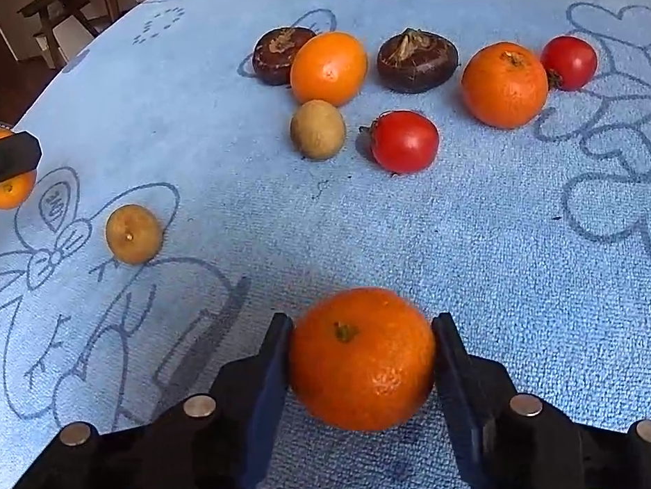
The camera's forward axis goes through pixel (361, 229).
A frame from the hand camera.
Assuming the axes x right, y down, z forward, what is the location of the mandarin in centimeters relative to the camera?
0.1, 3.2, 9.6
